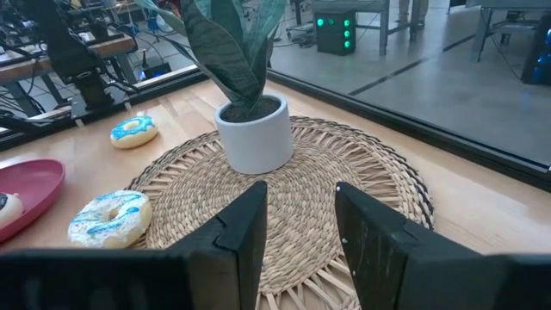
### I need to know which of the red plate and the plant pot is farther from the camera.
The red plate

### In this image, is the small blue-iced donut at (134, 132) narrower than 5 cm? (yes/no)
No

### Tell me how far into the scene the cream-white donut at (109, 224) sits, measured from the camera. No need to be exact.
29 cm

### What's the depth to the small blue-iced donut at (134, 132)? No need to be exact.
49 cm

